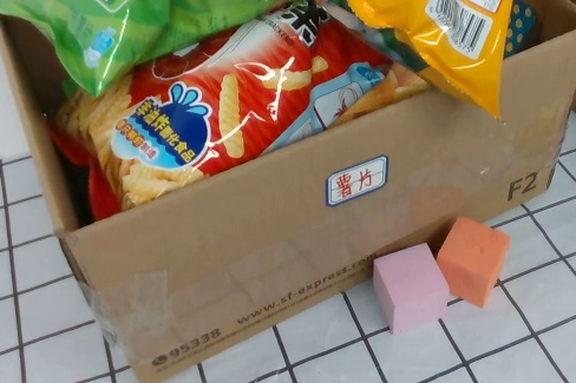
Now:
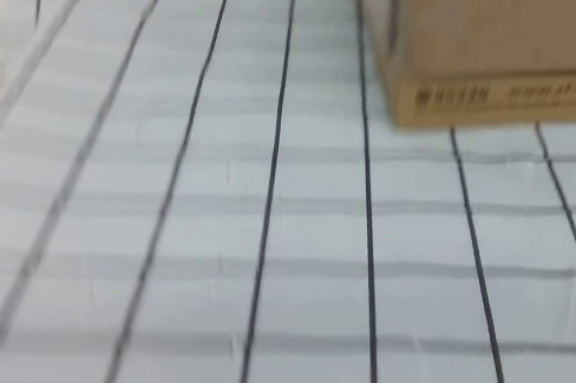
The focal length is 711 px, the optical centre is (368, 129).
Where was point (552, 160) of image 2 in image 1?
[293, 366]
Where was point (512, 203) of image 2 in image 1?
out of view
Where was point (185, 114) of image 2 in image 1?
out of view
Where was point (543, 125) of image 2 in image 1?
[280, 325]
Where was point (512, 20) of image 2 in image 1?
[218, 286]
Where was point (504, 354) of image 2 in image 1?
out of view
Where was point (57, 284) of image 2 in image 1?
out of view
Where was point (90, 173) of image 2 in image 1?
out of view
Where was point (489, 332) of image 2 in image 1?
out of view
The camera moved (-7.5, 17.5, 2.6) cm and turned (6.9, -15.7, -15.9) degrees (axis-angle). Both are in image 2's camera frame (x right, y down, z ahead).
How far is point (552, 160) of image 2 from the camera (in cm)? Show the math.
Same point in image 1: (293, 366)
Lens distortion: small
With the camera's turn undone = (293, 366) rotated by (-6.9, 15.7, 15.9) degrees = (410, 460)
Disparity in y = 460 - 160 = 300 px
Pixels from centre = 460 - 129 = 331 px
Depth = (focal length * move down - pixels from centre * move ahead) / disparity = (711 * 17.5 - 331 * 2.6) / 300 = (12442.5 - 860.6) / 300 = 11581.9 / 300 = 38.6 cm
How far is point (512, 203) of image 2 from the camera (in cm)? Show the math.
Same point in image 1: out of view, so can't triangulate
Depth by eye ≈ 36.4 cm
